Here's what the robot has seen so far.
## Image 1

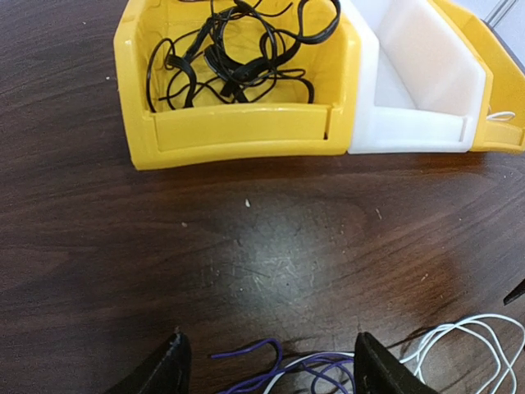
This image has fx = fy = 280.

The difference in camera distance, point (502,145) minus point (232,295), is 2.1 inches.
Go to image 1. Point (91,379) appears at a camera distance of 4.2 inches.
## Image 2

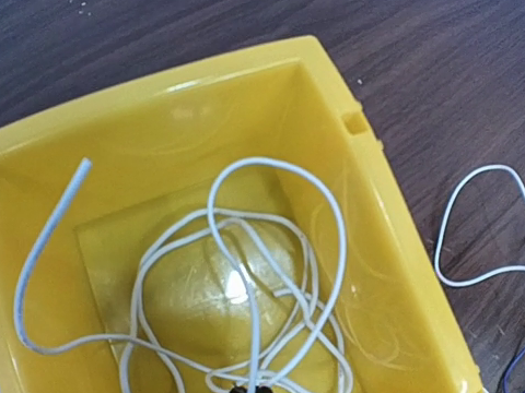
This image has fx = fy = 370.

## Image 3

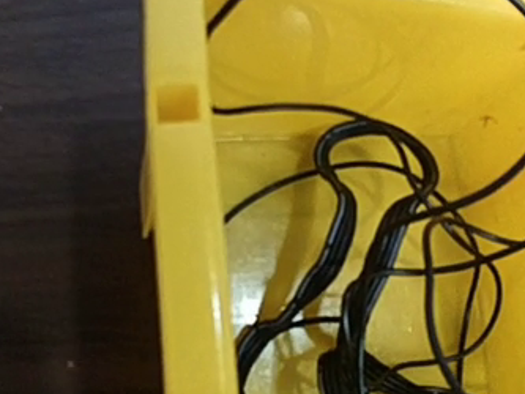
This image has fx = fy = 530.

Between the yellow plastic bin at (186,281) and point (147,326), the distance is 3.0 inches.
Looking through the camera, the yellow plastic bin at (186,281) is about 3.1 inches away.
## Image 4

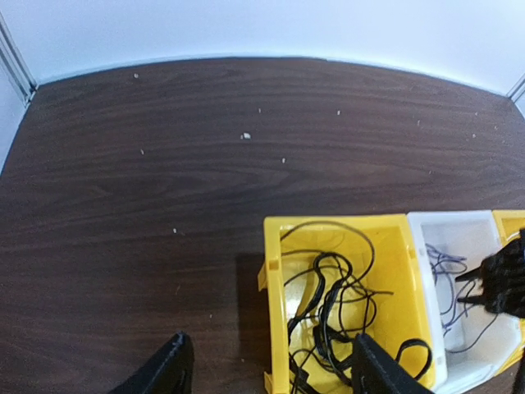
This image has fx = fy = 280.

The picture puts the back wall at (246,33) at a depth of 15.7 inches.
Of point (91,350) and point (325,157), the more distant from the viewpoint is point (325,157).
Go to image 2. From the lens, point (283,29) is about 8.3 inches away.
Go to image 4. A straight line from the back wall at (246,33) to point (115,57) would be 9.1 inches long.
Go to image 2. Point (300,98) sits 4.5 inches from the camera.
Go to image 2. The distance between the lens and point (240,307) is 6.0 inches.
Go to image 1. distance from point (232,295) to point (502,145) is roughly 10.5 inches
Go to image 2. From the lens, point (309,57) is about 4.2 inches away.
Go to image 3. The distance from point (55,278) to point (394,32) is 4.4 inches.
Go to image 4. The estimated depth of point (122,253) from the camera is 9.7 inches.
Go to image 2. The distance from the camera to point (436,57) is 8.7 inches.
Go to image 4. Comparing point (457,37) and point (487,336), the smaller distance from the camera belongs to point (487,336).
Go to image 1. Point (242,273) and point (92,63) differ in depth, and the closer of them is point (242,273).
